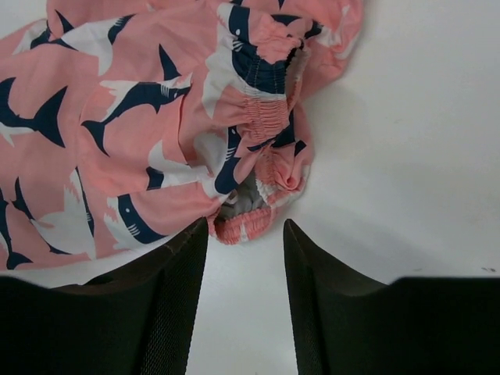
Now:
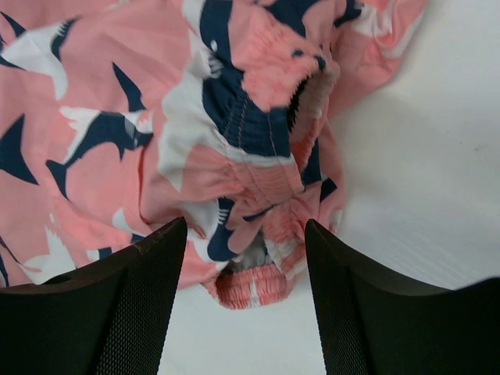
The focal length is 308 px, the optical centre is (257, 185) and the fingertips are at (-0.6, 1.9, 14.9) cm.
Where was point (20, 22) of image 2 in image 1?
[69, 19]
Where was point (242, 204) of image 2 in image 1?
[247, 137]
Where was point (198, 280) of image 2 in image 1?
[202, 213]
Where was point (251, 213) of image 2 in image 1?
[252, 145]
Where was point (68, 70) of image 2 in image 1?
[116, 52]
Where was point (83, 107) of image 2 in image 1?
[122, 80]
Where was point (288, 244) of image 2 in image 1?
[271, 187]
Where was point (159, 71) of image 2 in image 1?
[195, 50]
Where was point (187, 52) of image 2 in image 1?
[215, 39]
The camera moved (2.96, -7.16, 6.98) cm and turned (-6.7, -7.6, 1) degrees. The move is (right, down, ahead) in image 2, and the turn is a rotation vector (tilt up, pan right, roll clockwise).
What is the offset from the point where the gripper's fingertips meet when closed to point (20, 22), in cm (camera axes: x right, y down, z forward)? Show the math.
Match in image 1: (69, 19)
Lens distortion: small
With the camera's turn undone = (69, 19) rotated by (6.7, 7.6, -1) degrees = (107, -14)
Parallax in x = 107 - 20 = 87 px
Pixels from centre = 107 - 257 = -150 px
Depth = (focal length * move right - pixels from centre * move ahead) / parallax = (308 * 2.96 - (-150) * 6.98) / 87 = (911.68 - (-1047)) / 87 = 1958.68 / 87 = 22.5 cm
Right of the camera: about -17.5 cm
Down from the camera: about -12.1 cm
From the fingertips = (right, down, depth) - fingertips = (-17.5, -12.1, 22.5) - (-0.6, 1.9, 14.9) = (-16.9, -14.0, 7.6) cm
Between the fingers? no
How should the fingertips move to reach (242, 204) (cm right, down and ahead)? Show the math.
Match in image 1: (247, 137)
Lens distortion: small
With the camera's turn undone = (247, 137) rotated by (6.7, 7.6, -1) degrees = (287, 99)
Parallax in y = 99 - 204 = -105 px
Pixels from centre = 99 - 185 = -86 px
Depth = (focal length * move down - pixels from centre * move ahead) / parallax = (308 * (-7.16) - (-86) * 6.98) / (-105) = (-2205.28 - (-600.28)) / (-105) = -1605 / (-105) = 15.3 cm
Right of the camera = (x - centre x) * depth / focal length = (242 - 257) * 15.3 / 308 = -0.7 cm
Down from the camera = (y - centre y) * depth / focal length = (204 - 185) * 15.3 / 308 = 0.9 cm
From the fingertips = (right, down, depth) - fingertips = (-0.7, 0.9, 15.3) - (-0.6, 1.9, 14.9) = (-0.1, -1.0, 0.4) cm
Between the fingers? maybe
